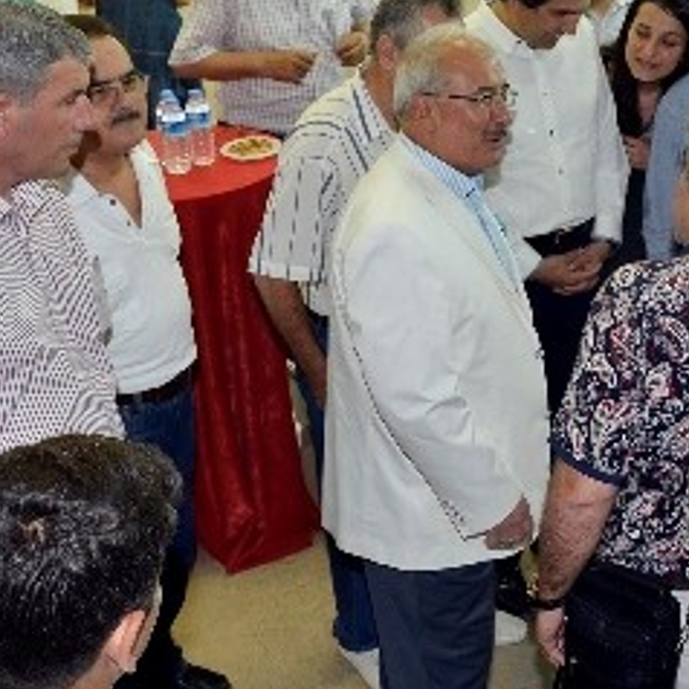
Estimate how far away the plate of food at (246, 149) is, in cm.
402.0
